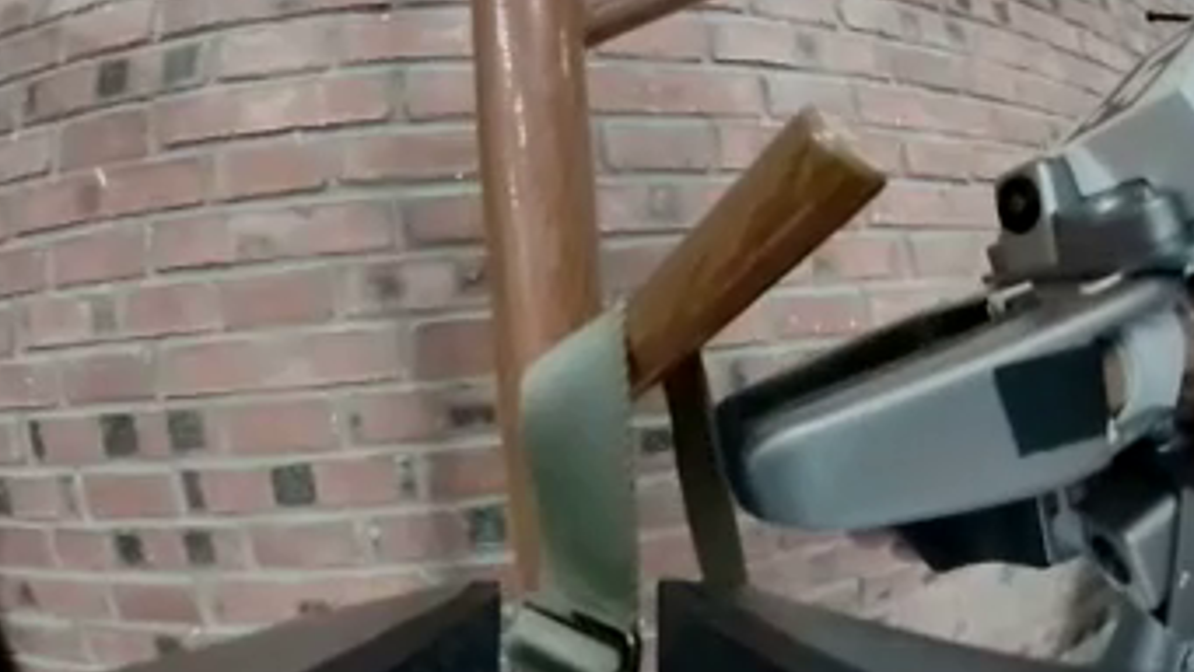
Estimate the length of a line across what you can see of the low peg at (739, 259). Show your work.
Real span ≈ 1.4 cm
Edges: (705, 222), (766, 290)
Span in pixels = sqrt((766 - 705)^2 + (290 - 222)^2) = 91 px
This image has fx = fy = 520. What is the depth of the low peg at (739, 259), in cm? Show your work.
Distance from the camera = focal length * real span / span in pixels = 520 * 1.4 / 91 = 8.0 cm
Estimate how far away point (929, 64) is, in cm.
54.2
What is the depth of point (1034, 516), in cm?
12.8
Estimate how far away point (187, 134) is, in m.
0.404
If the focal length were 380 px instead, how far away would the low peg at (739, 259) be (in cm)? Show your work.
Distance from the camera = focal length * real span / span in pixels = 380 * 1.4 / 91 = 5.8 cm
